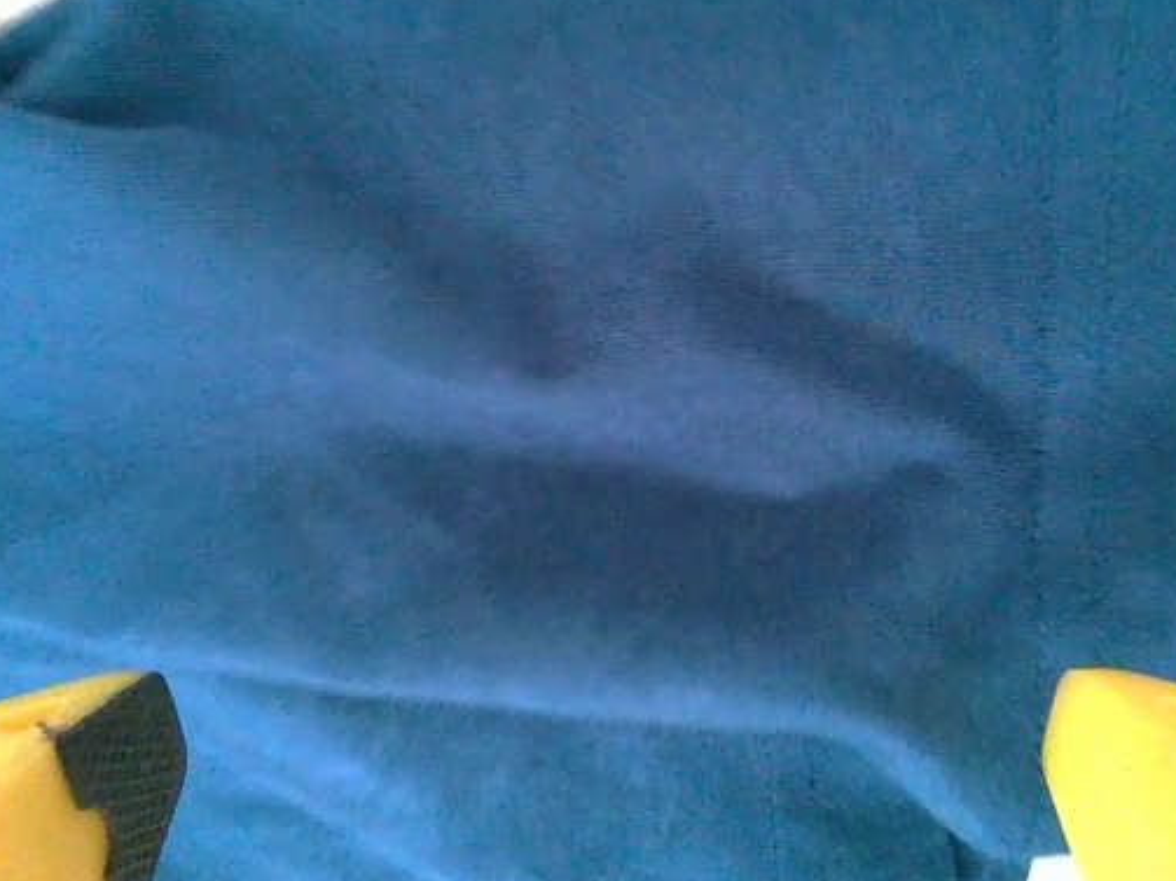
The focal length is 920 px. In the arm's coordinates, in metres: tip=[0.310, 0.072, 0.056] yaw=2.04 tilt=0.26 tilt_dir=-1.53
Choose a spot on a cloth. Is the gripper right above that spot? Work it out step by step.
Cloth: at (616, 361)
Spot straight below the gripper: (659, 583)
Error right in the image: about -0.008 m
Error up in the image: about 0.026 m
Image right, in the arm's axes = (cos(yaw), sin(yaw)) = (cos(2.04), sin(2.04)) = (-0.452, 0.892)
Image up, in the arm's axes = (-sin(yaw), cos(yaw)) = (-0.892, -0.452)
Move = error right * image right + error up * image up = -0.008 * (-0.452, 0.892) + 0.026 * (-0.892, -0.452) = (-0.020, -0.019) m
Goal = tip + move = (0.310, 0.072) + (-0.020, -0.019) = (0.290, 0.053) m
Length of the move = sqrt((-0.020)^2 + (-0.019)^2) = 0.028 m
Lined up (within 0.02 m)? 0.028 >= 0.02, so no
